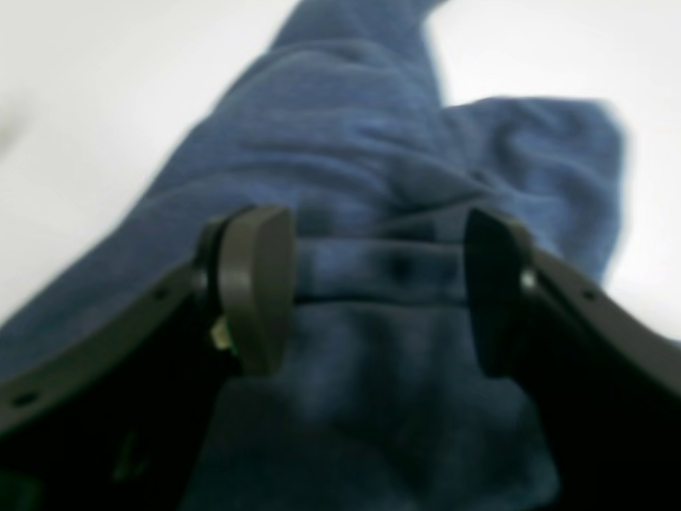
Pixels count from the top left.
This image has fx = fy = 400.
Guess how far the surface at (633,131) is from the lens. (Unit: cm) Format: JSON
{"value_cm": 20.5}
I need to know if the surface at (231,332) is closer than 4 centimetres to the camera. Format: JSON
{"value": false}
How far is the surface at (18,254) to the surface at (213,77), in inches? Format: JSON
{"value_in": 5.4}
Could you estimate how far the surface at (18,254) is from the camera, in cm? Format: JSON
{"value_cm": 20.8}
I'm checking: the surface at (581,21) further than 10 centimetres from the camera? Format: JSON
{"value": true}
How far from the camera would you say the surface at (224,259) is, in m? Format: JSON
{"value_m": 0.081}
